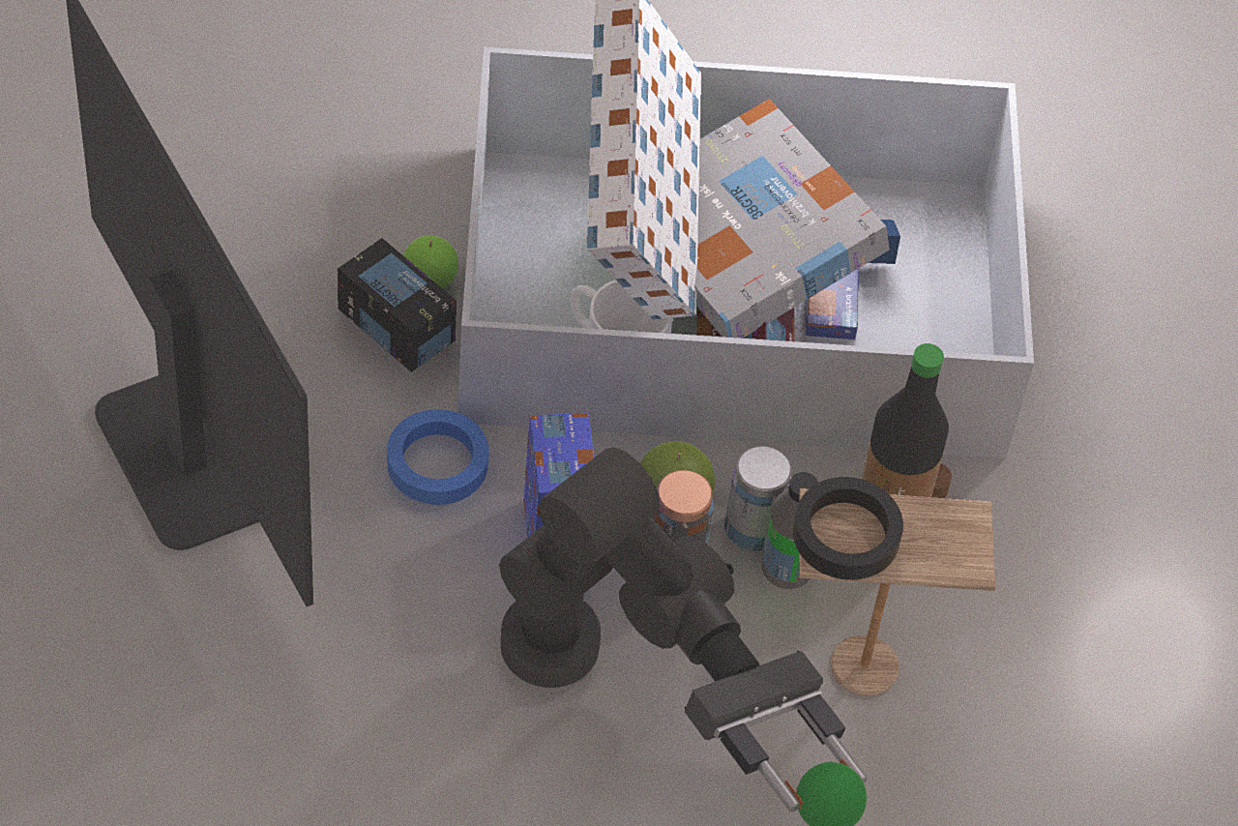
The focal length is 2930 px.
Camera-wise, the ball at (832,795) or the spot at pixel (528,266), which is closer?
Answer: The ball at (832,795)
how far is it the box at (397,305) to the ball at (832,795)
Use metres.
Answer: Approximately 0.80 m
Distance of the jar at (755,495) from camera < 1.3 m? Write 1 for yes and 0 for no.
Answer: 0
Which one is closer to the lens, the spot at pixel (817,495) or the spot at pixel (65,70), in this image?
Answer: The spot at pixel (817,495)
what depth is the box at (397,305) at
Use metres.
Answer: Approximately 3.19 m
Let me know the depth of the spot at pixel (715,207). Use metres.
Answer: Approximately 3.22 m
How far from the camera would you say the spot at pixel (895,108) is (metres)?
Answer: Approximately 3.34 m
